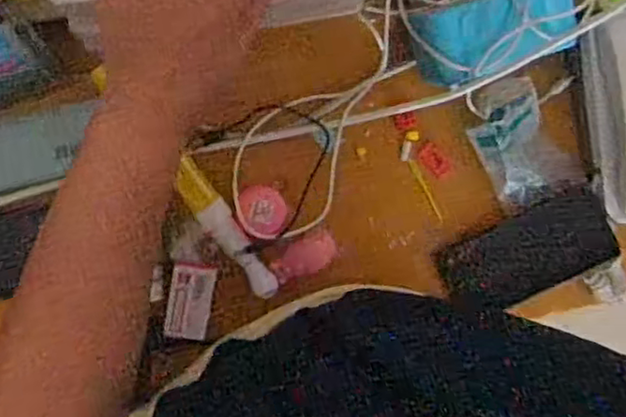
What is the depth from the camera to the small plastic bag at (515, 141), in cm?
62.3
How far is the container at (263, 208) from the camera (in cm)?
59.3
